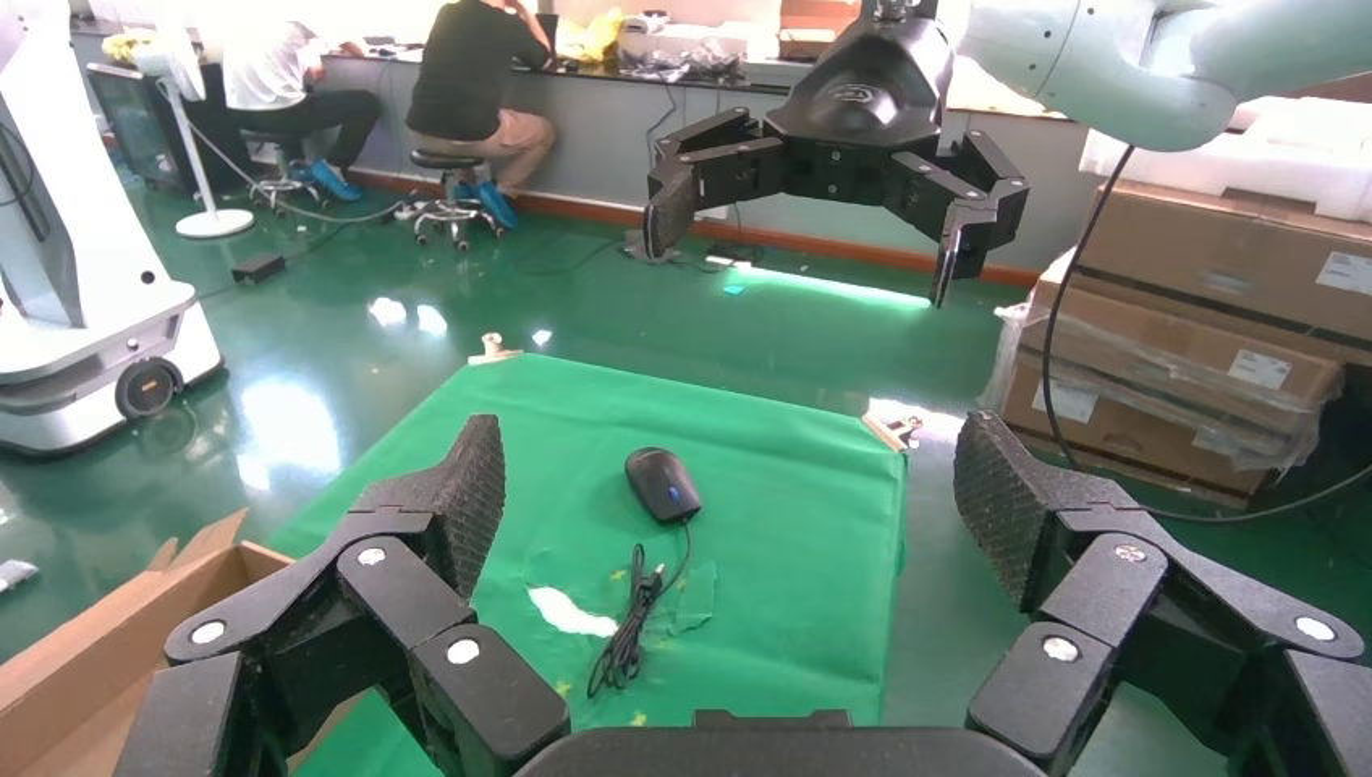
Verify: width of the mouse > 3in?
no

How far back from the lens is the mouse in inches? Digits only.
29

